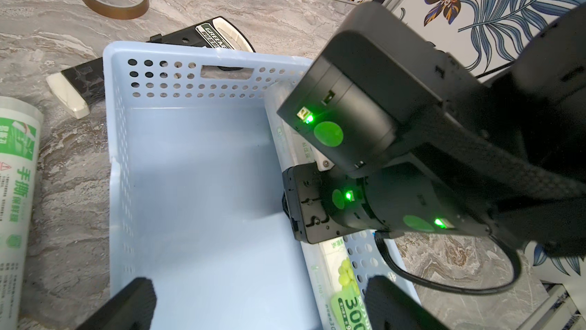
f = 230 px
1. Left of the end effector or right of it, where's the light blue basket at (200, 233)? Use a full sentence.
Relative to the end effector, the light blue basket at (200, 233) falls on the left.
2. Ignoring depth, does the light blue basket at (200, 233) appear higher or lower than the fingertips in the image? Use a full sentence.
The light blue basket at (200, 233) is higher in the image.
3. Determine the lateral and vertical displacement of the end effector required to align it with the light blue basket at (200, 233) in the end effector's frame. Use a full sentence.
To line the gripper up with the light blue basket at (200, 233) in its own frame, it should move 0.067 m left and 0.092 m down.
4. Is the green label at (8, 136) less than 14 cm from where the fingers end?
no
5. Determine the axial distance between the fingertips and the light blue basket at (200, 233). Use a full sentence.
The light blue basket at (200, 233) lies ahead of the gripper tips, along the gripper axis, by 0.131 m.
